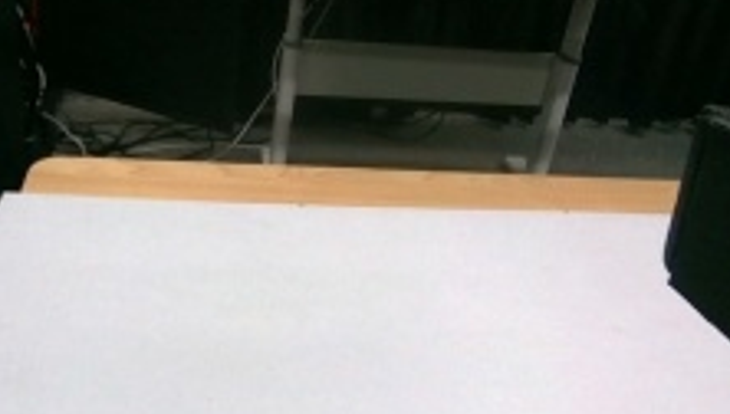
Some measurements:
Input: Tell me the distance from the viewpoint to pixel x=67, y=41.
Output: 2.06 meters.
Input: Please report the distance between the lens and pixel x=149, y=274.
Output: 0.40 meters.
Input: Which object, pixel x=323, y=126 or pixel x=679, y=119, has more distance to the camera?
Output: Pixel x=679, y=119.
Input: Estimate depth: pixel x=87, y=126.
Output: 2.15 meters.
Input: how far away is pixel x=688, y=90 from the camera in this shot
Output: 2.71 meters.
